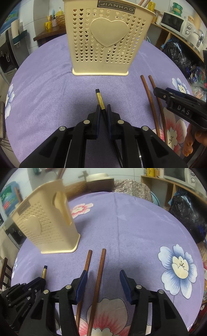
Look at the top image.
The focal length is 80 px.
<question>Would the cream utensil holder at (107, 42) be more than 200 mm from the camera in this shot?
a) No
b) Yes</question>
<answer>a</answer>
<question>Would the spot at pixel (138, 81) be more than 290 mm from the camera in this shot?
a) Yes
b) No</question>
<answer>b</answer>
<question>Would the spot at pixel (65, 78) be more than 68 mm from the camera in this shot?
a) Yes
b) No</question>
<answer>a</answer>
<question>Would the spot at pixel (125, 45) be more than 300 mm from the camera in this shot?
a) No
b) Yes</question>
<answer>a</answer>
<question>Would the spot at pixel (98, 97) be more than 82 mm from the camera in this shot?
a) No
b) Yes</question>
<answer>b</answer>
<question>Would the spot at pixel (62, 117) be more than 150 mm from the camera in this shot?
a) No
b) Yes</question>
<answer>a</answer>
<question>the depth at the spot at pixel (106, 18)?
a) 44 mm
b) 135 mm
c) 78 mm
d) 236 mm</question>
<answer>c</answer>
